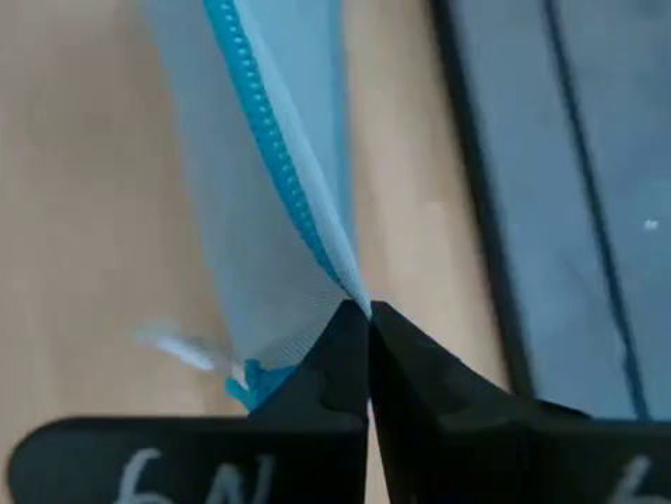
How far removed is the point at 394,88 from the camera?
43.5 cm

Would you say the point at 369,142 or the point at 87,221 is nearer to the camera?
the point at 87,221

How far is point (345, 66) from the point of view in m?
0.414

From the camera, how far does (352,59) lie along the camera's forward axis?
1.373 feet

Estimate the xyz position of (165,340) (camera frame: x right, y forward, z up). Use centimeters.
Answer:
(-12.9, 33.7, -6.7)

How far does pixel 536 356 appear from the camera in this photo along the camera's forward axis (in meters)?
0.444

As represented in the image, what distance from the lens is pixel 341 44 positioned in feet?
1.352

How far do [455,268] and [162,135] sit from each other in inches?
11.57

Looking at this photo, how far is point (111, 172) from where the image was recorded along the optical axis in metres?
0.329

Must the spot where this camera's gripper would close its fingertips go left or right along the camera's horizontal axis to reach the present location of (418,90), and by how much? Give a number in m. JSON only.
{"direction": "right", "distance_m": 0.075}

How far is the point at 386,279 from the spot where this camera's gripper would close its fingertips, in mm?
313

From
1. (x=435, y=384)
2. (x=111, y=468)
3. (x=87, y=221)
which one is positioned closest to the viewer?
(x=111, y=468)

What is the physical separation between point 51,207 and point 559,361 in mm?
465

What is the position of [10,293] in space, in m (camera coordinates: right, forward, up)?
(-0.223, 0.297, -0.028)

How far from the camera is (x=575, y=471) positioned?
3.6 centimetres

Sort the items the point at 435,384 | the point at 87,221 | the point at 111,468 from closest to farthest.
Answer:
the point at 111,468
the point at 435,384
the point at 87,221

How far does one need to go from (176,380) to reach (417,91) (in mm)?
341

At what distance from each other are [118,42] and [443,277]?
1.138 feet

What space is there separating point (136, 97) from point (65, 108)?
51 mm

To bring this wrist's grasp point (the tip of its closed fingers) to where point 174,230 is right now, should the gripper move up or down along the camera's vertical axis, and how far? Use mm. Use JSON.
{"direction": "up", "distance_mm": 36}

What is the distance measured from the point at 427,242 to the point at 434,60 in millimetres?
183

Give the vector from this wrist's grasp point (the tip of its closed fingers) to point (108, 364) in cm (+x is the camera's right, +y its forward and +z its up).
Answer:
(-17.1, 21.0, -6.3)

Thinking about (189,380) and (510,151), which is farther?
(510,151)

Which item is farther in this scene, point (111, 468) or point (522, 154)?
point (522, 154)

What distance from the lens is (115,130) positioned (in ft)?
1.090

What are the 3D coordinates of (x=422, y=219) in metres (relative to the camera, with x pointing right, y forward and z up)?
(0.084, 0.439, 0.032)

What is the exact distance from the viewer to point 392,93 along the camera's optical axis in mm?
434
